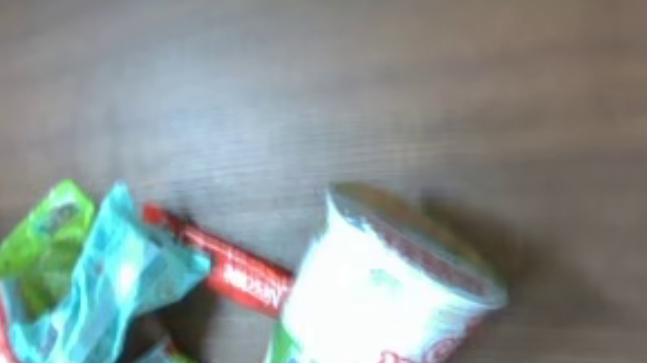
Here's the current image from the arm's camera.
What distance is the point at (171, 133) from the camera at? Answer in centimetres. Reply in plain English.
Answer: Measured from the camera, the point at (171, 133) is 49.2cm away.
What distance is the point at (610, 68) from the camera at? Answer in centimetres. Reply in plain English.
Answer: Measured from the camera, the point at (610, 68) is 35.9cm away.
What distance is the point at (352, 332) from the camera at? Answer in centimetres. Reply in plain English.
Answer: Measured from the camera, the point at (352, 332) is 32.0cm away.
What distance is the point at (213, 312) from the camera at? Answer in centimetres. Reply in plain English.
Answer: Measured from the camera, the point at (213, 312) is 45.6cm away.
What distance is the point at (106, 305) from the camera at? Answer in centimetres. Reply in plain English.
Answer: Measured from the camera, the point at (106, 305) is 43.1cm away.
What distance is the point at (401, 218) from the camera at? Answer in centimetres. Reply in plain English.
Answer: Measured from the camera, the point at (401, 218) is 35.4cm away.
